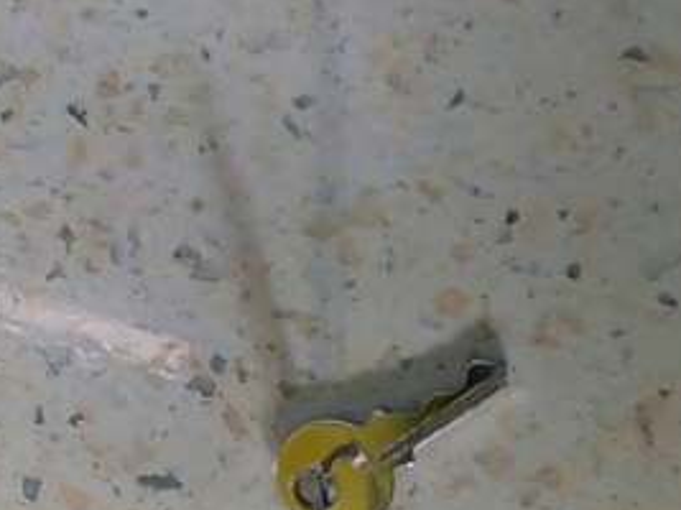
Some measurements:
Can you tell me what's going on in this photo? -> A key with a yellow head lies on a pale surface flecked with dark and tan specks, with shadows and a bright streak of reflected light nearby.
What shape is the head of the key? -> Rounded
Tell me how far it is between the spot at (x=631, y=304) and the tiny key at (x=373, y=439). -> Roughly 3.2 centimetres
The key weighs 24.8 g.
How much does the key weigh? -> 24.8 g
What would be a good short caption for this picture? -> Key on a speckled surface
